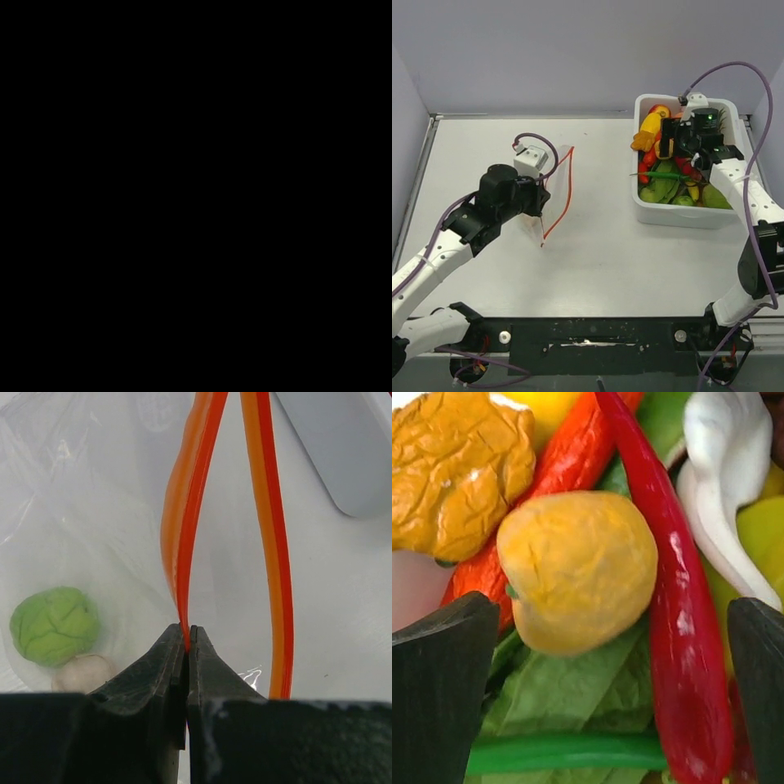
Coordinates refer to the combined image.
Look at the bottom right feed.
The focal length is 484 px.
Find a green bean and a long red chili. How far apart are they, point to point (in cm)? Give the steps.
Green bean: at (562, 750), depth: about 19.4 cm
Long red chili: at (673, 611), depth: about 19.0 cm
Difference in the image plane: about 7.3 cm
Depth difference = 19.4 - 19.0 = 0.4 cm
Total distance = sqrt(difference in the image plane^2 + depth difference^2) = sqrt(7.3^2 + 0.4^2) = 7.3 cm
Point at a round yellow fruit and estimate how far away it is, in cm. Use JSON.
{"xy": [579, 567], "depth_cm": 15.5}
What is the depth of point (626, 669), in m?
0.21
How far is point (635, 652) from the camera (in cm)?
21.1
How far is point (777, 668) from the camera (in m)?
0.10
